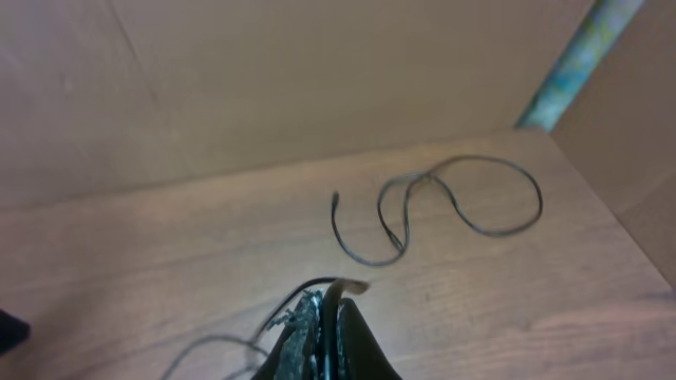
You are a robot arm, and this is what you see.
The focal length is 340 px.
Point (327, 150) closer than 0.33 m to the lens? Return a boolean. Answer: false
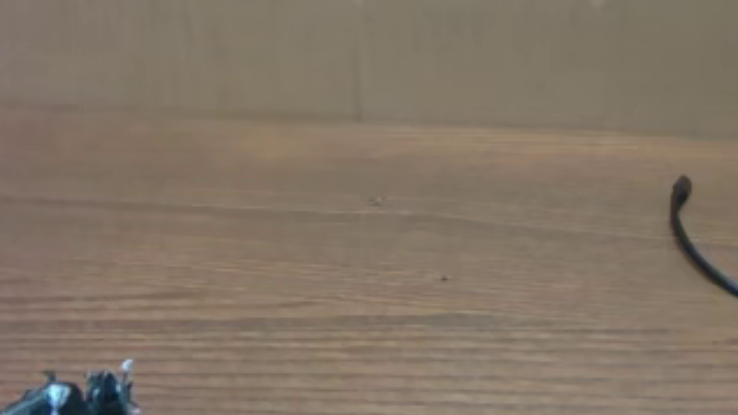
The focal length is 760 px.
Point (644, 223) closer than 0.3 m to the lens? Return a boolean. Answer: false
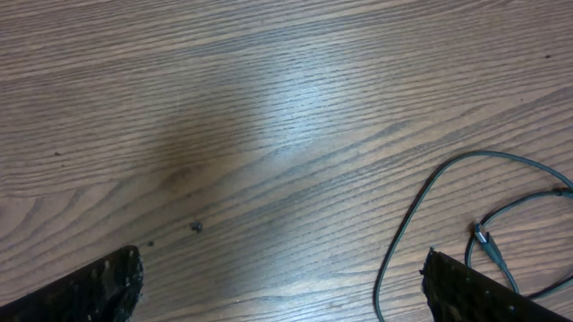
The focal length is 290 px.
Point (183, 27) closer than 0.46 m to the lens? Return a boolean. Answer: true
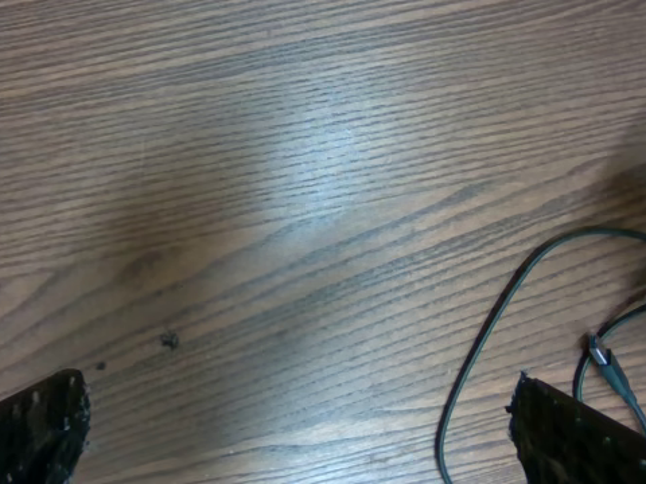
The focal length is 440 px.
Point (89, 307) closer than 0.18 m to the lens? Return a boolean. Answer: false
